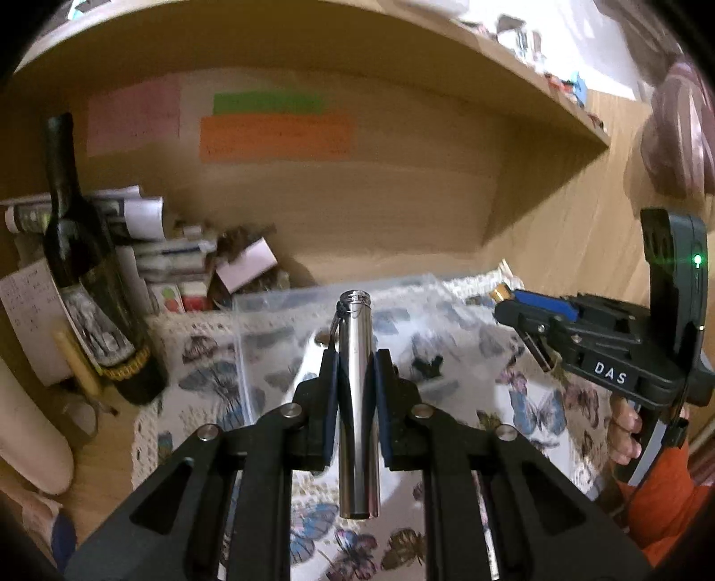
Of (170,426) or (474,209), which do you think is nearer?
(170,426)

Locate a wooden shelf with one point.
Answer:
[402, 49]

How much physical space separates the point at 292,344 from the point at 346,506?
0.26 m

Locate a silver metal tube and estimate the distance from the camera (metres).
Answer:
(357, 402), 0.103 metres

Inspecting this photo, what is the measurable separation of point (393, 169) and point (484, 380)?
1.074 ft

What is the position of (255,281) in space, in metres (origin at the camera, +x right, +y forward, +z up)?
(-0.130, 0.332, 0.009)

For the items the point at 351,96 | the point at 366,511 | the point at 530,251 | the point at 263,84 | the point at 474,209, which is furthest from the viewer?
the point at 474,209

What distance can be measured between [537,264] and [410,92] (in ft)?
1.18

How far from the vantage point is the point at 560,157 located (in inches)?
12.91

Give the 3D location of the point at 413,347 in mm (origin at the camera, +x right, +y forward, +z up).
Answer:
(72, 350, -77)

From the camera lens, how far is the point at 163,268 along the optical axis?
0.22 meters

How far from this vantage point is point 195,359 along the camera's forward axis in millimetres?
266

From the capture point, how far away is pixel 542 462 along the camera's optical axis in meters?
0.05

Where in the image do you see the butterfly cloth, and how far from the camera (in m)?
[447, 371], 0.320 m

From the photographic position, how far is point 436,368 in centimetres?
32.1

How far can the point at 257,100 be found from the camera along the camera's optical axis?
0.869ft

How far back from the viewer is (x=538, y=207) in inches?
15.60

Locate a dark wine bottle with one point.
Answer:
(85, 277)

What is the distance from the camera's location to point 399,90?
31.5 centimetres

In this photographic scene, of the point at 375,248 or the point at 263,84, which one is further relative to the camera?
the point at 375,248

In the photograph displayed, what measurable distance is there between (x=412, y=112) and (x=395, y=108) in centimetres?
2.9
